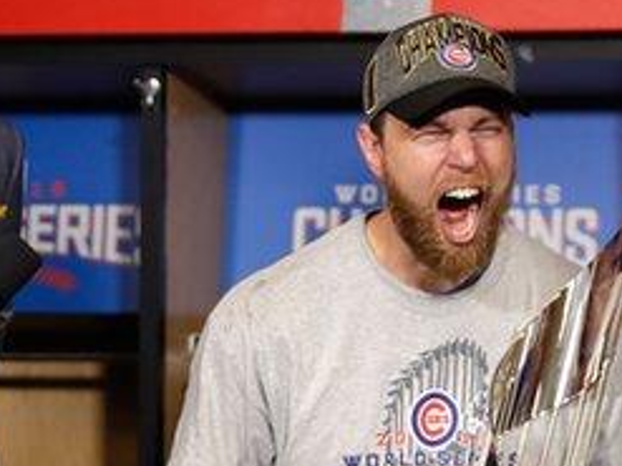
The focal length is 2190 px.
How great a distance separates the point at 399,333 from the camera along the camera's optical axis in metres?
2.39

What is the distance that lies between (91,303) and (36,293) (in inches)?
4.1

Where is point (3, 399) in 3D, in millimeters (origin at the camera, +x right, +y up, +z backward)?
(-537, -291, -3872)

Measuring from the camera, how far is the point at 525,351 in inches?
83.7

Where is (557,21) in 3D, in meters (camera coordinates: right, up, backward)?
(0.40, 0.34, -3.51)

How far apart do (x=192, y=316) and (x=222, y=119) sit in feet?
1.38

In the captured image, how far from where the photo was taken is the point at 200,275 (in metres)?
3.57

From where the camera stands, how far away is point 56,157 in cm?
396

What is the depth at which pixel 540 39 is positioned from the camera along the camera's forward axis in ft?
10.8

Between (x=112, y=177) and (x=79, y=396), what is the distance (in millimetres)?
402

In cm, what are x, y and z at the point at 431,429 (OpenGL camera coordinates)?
(13, -21, -234)

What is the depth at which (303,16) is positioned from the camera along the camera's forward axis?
3598mm

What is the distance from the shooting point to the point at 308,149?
3835 millimetres

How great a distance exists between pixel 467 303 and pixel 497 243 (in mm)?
93

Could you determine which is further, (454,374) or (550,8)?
(550,8)

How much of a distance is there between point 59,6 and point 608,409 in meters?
1.57

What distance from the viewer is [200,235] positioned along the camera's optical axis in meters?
3.60

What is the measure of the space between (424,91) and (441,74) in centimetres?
3

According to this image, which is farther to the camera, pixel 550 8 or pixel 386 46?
pixel 550 8

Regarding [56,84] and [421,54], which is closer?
[421,54]

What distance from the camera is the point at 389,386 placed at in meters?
2.36
